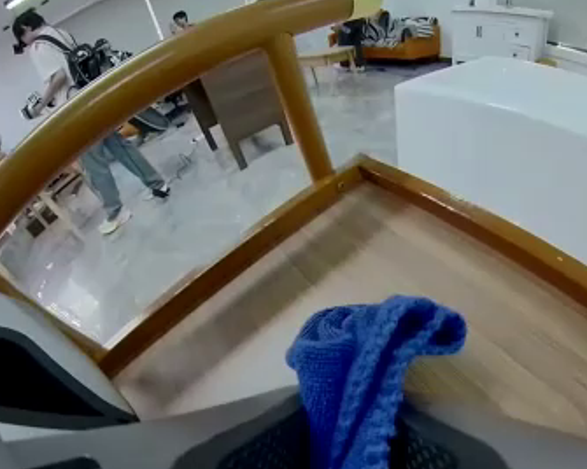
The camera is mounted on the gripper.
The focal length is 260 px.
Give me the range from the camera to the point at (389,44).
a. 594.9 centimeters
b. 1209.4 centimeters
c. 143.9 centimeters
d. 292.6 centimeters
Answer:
d. 292.6 centimeters
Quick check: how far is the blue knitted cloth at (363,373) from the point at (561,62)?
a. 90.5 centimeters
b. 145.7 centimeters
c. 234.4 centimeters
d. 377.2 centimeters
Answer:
d. 377.2 centimeters
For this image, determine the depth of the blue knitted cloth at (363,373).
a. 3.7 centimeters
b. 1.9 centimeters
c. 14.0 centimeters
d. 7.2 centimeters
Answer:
d. 7.2 centimeters
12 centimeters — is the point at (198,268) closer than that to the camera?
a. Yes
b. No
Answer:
b. No
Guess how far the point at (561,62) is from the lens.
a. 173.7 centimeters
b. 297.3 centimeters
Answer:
a. 173.7 centimeters
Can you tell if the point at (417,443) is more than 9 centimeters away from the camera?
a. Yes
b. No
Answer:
b. No
